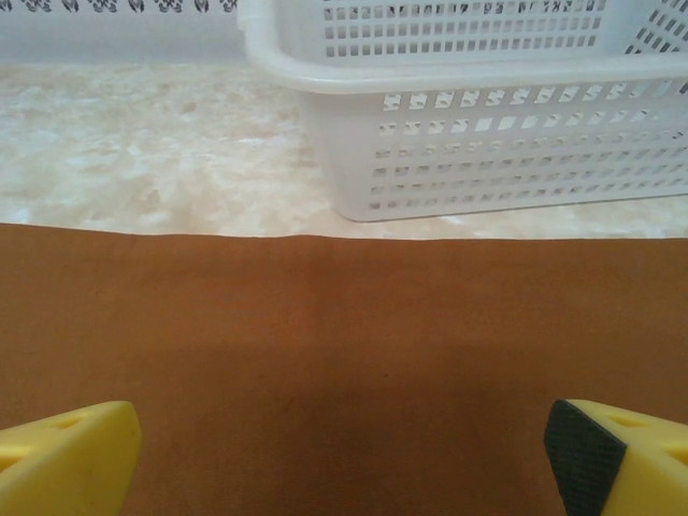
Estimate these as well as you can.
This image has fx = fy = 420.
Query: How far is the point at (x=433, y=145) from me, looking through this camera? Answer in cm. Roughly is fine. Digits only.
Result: 19
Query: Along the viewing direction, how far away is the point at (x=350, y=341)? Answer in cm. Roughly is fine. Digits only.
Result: 20
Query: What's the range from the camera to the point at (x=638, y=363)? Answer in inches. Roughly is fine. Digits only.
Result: 7
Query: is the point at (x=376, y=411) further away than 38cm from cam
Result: no
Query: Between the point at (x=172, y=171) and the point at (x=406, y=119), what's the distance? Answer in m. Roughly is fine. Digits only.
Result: 0.18
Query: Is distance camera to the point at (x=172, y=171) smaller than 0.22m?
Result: no
